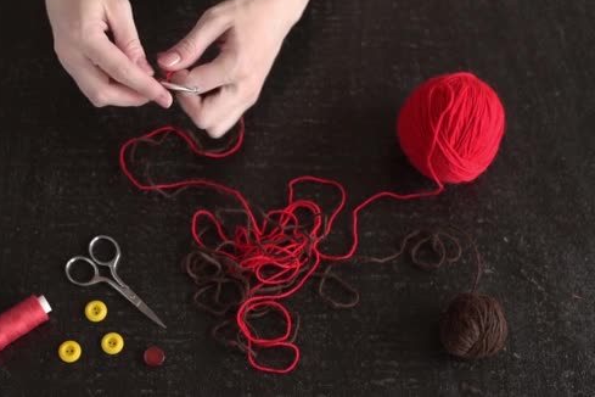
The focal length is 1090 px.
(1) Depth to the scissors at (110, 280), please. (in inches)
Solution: 36.2 inches
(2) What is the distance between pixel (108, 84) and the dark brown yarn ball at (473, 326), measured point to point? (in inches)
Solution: 13.9 inches
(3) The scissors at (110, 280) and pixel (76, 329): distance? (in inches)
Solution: 1.9 inches
